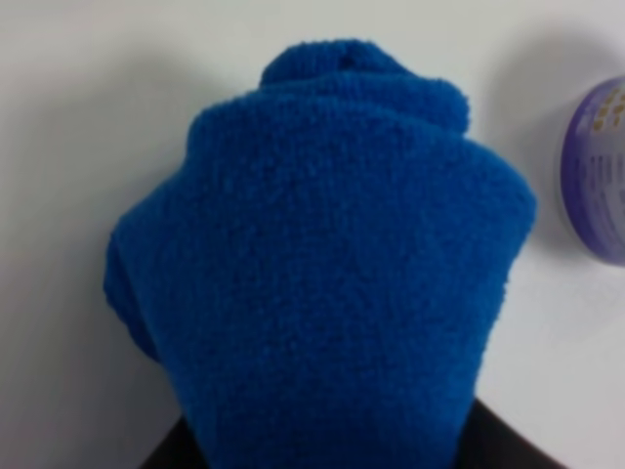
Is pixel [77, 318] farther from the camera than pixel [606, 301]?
no

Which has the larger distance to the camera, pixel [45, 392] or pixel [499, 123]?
pixel [499, 123]

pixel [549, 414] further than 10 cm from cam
yes

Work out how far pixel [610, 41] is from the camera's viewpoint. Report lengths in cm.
21.1

